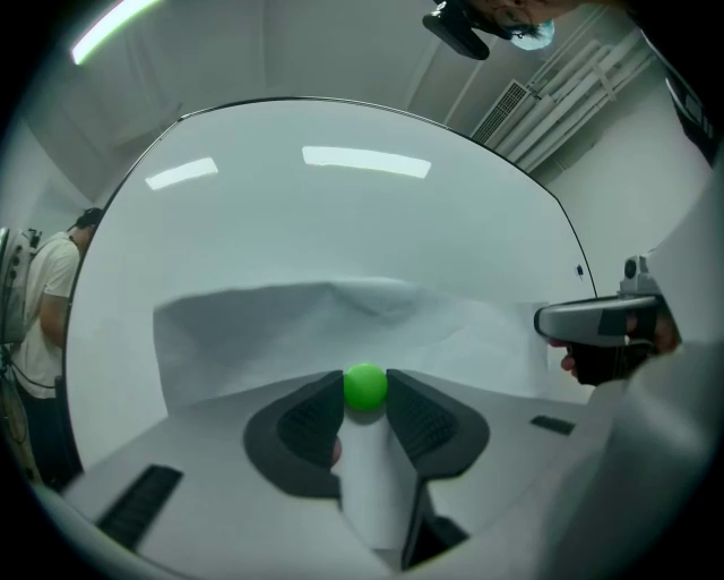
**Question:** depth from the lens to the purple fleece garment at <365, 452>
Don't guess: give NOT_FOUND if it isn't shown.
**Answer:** NOT_FOUND

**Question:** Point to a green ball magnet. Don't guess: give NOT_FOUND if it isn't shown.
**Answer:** <364, 386>

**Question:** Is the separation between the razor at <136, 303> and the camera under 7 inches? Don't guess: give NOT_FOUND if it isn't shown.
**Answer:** NOT_FOUND

